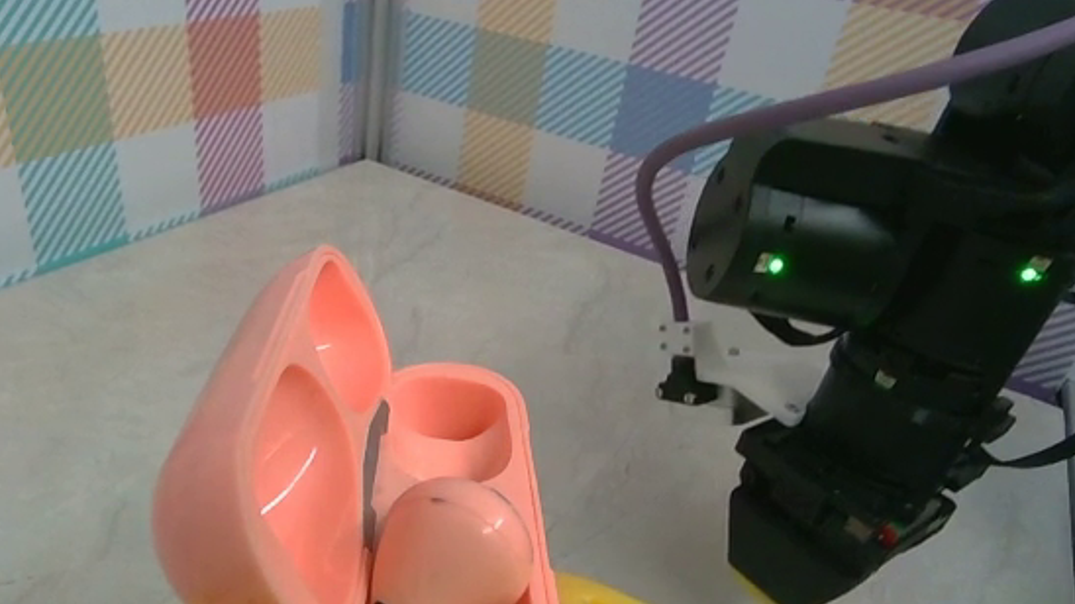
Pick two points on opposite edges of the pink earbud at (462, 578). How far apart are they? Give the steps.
Real size ~ 1.4 cm
Edges: (374, 573), (529, 583)
Apparent size = sqrt((529 - 374)**2 + (583 - 573)**2) = 155 px
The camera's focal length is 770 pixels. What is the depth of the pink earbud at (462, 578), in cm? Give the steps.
Depth = focal length * real size / apparent size = 770 * 1.4 / 155 = 7.0 cm
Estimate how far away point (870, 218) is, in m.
0.256
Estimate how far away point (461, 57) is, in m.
0.848
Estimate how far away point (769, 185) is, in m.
0.256
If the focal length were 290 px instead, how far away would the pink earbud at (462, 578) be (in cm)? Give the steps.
Depth = focal length * real size / apparent size = 290 * 1.4 / 155 = 2.6 cm
